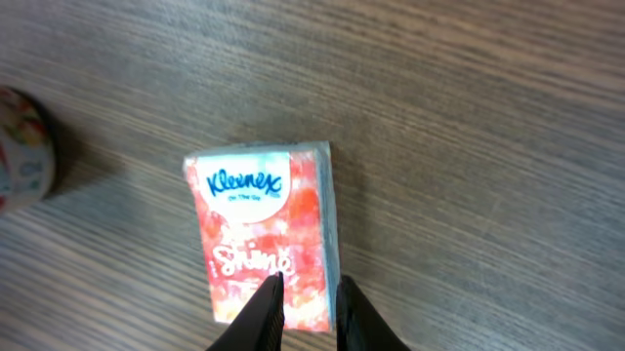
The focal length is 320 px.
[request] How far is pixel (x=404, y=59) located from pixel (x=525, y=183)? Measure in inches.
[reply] 2.6 inches
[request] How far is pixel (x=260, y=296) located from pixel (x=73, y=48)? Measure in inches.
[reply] 6.0 inches
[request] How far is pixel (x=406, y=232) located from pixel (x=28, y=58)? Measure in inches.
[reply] 7.8 inches
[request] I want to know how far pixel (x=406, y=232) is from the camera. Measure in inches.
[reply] 5.3 inches
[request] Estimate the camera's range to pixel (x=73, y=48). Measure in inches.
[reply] 5.8 inches
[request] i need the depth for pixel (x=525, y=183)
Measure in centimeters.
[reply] 11.9 centimeters
